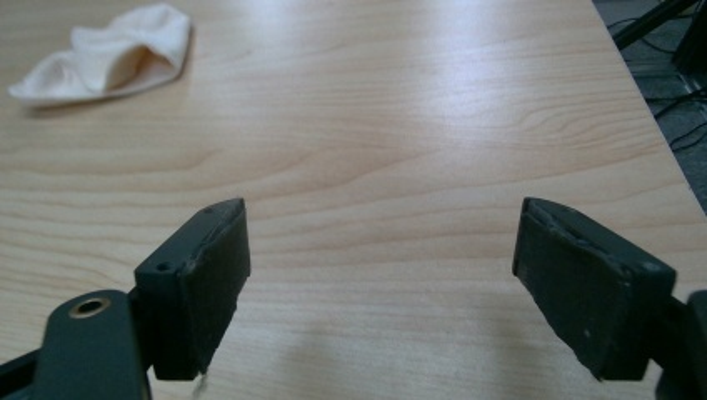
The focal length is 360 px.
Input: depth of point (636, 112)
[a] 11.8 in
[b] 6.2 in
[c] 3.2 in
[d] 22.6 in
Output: b
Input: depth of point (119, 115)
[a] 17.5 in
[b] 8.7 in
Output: b
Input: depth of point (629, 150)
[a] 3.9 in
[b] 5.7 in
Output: b
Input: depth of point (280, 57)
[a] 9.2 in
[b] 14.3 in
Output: a
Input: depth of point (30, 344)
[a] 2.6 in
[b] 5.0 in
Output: b
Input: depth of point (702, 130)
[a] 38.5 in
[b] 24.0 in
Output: a
